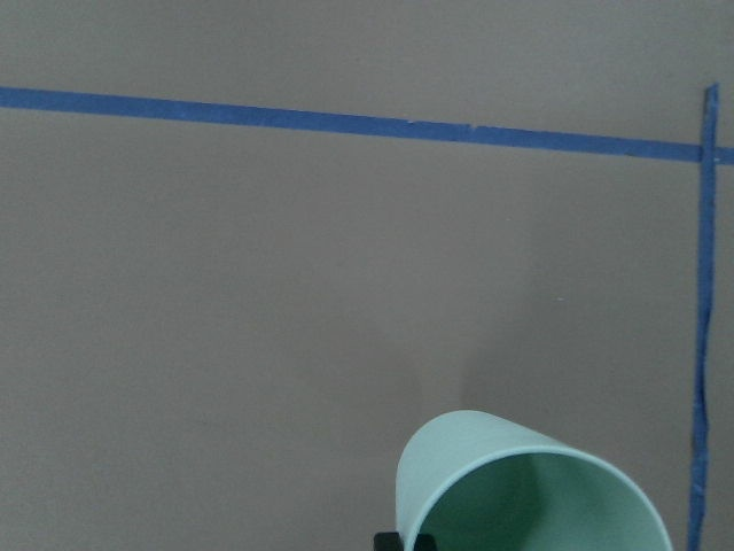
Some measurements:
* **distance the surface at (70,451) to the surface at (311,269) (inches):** 5.6
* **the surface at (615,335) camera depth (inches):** 11.1
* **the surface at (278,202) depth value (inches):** 10.5
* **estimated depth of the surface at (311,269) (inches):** 10.5
